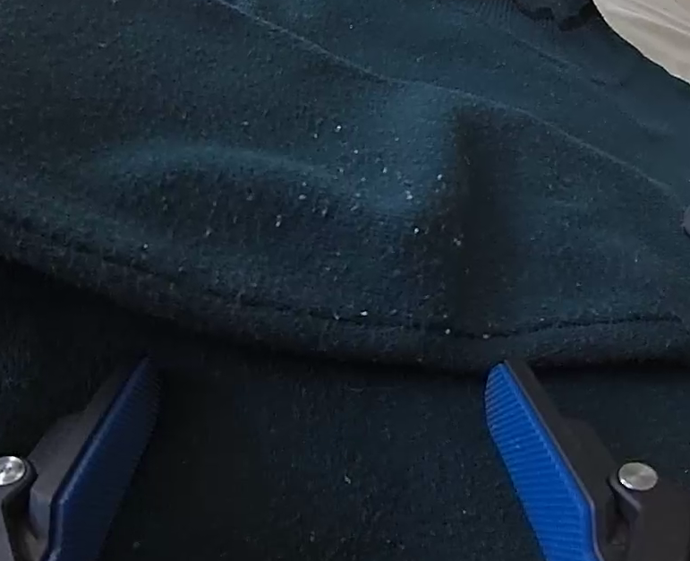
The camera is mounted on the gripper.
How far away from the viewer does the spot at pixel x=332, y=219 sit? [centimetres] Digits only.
12.9
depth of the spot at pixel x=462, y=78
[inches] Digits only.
8.8
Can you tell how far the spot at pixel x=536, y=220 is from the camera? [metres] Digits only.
0.163
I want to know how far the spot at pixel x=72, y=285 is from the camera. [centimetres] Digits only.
11.2
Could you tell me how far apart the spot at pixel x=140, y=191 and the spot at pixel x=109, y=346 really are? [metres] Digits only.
0.034
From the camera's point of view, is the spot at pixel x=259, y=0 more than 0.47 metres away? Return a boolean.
False
